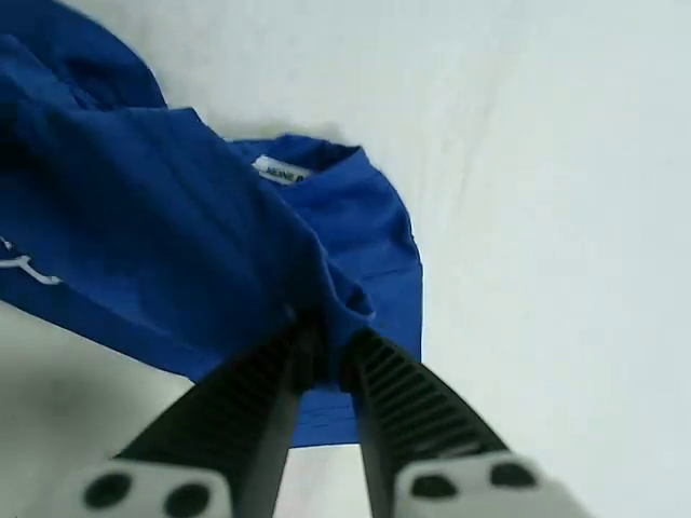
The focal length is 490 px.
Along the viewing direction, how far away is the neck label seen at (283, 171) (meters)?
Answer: 0.235 meters.
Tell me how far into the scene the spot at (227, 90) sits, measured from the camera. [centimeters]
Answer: 23.3 centimeters.
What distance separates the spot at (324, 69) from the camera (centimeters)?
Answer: 23.8 centimeters.
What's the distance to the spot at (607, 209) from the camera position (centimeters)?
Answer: 26.7 centimeters.
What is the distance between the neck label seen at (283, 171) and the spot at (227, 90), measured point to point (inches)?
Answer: 1.8 inches.
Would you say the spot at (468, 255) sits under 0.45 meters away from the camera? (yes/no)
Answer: Yes.
